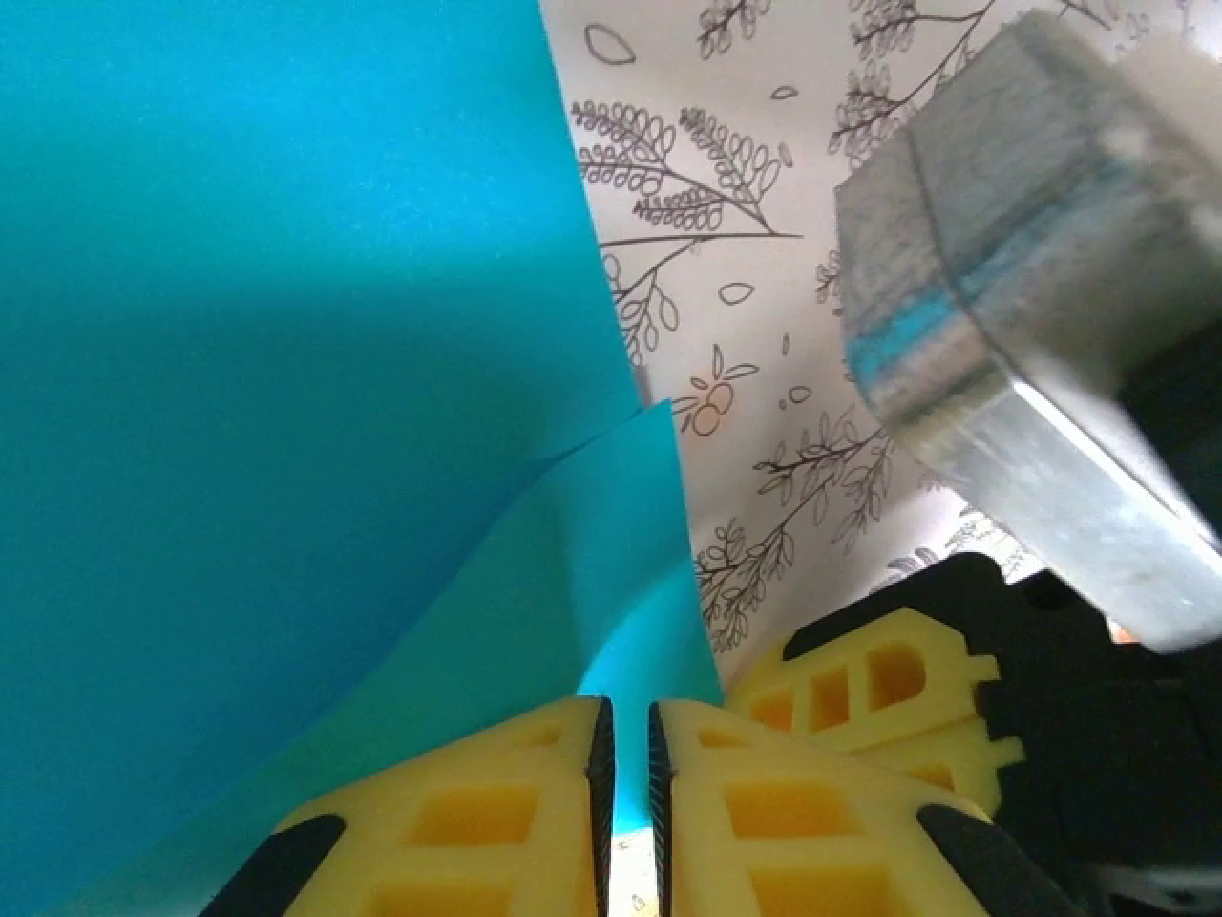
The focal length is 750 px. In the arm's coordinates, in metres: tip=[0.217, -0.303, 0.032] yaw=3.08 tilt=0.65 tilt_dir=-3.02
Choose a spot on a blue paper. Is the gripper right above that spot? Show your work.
Blue paper: pixel (575, 597)
Where the gripper would land: (569, 678)
Gap right in the image: about 0.002 m
Gap up in the image: about 0.012 m
Image right, in the arm's axes = (cos(yaw), sin(yaw)) = (cos(3.08), sin(3.08)) = (-0.998, 0.062)
Image up, in the arm's axes = (-sin(yaw), cos(yaw)) = (-0.062, -0.998)
Move = gap right * image right + gap up * image up = 0.002 * (-0.998, 0.062) + 0.012 * (-0.062, -0.998) = (-0.003, -0.012) m
Goal = tip + move = (0.217, -0.303) + (-0.003, -0.012) = (0.214, -0.315) m
Length of the move = sqrt((-0.003)^2 + (-0.012)^2) = 0.012 m
Lined up (within 0.02 m)? 0.012 < 0.02, so yes
